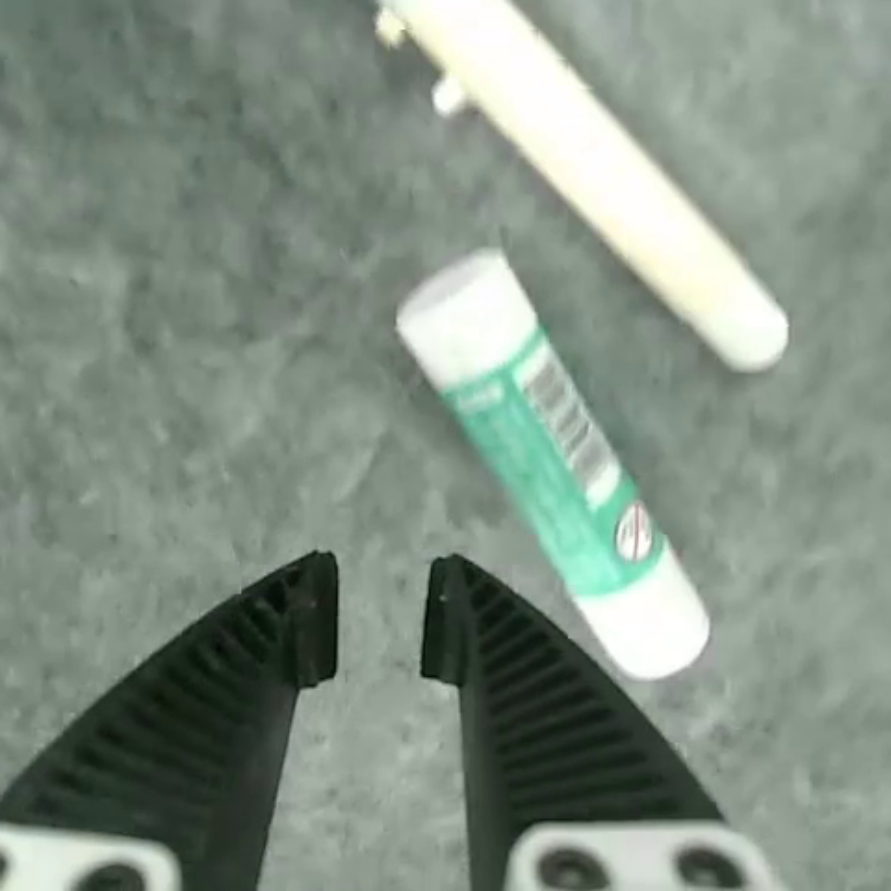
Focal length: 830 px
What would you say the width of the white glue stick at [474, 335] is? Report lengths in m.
0.019
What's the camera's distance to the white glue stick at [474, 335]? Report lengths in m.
0.131
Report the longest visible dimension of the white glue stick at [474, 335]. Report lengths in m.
0.084
